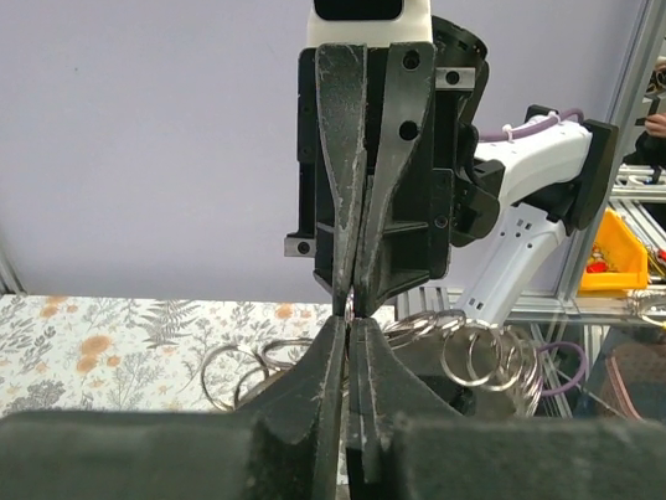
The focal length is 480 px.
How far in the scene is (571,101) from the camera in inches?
26.50

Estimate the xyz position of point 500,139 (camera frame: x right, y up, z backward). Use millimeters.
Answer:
(145, 96, -414)

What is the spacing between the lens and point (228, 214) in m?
0.825

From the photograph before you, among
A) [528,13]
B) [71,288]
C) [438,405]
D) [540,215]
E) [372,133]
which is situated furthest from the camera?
[71,288]

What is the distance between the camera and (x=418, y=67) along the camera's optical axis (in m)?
0.194

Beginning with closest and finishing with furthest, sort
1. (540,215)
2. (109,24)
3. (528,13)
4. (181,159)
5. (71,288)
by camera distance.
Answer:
(540,215) < (528,13) < (109,24) < (181,159) < (71,288)

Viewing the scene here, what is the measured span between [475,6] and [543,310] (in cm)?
49.7

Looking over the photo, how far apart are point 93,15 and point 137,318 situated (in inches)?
18.10

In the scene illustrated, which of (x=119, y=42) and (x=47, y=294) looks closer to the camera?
(x=119, y=42)

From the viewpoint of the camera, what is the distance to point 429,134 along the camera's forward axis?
0.674ft

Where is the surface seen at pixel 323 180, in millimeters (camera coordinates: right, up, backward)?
(-4, 29, -205)

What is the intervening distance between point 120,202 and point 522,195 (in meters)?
0.668

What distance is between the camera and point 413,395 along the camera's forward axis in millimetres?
84

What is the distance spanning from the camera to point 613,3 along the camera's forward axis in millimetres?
603

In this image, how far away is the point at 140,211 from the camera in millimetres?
836

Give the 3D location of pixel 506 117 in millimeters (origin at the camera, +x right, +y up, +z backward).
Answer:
(253, 193, -695)

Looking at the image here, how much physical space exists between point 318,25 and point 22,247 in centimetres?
88.7

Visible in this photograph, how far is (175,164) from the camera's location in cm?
78.5

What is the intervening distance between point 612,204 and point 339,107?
45.41 inches

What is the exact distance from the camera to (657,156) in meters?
1.258

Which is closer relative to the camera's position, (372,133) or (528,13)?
(372,133)

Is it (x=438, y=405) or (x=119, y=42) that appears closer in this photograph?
(x=438, y=405)

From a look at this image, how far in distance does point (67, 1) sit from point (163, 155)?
23.0cm
